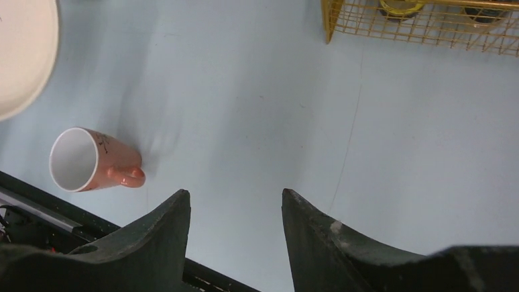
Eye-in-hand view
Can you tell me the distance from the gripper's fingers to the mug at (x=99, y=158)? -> Looks like 26.0 cm.
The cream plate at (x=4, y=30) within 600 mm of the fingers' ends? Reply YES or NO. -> YES
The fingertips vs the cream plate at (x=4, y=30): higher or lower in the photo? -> The fingertips are lower in the photo.
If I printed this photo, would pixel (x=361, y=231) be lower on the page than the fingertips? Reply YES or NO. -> YES.
